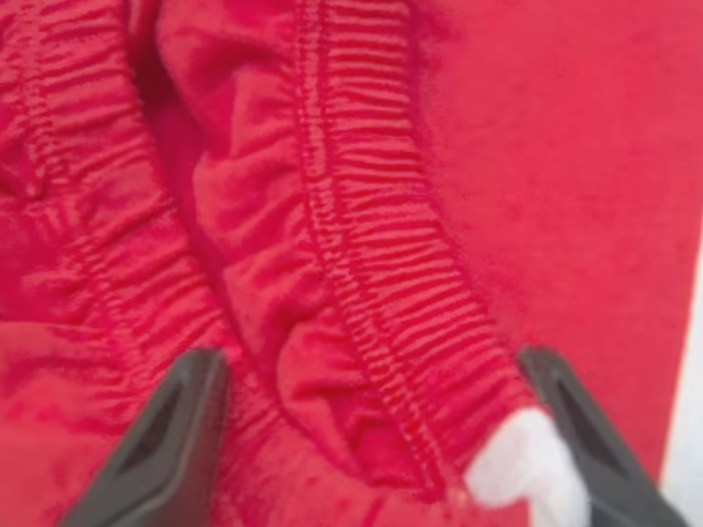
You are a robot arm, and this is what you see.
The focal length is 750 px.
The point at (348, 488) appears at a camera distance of 0.088 meters.
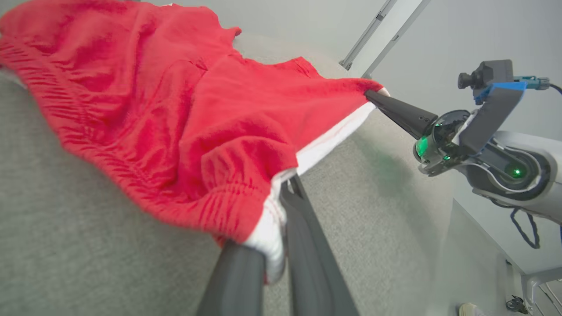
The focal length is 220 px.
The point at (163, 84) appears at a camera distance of 0.162 meters.
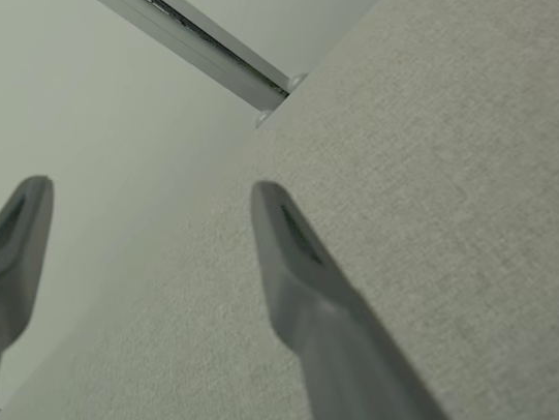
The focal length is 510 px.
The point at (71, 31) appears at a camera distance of 0.622 meters.
